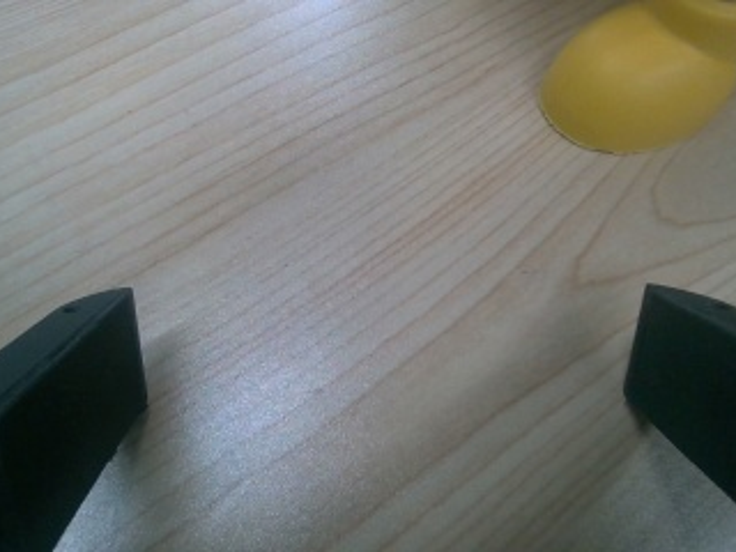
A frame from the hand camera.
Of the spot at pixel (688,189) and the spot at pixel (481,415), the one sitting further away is the spot at pixel (688,189).
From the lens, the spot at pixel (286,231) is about 0.114 meters away.
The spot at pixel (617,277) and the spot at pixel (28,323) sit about 0.127 meters from each other.
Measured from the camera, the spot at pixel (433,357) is 0.103 meters away.
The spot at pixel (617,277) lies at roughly 0.113 meters from the camera.
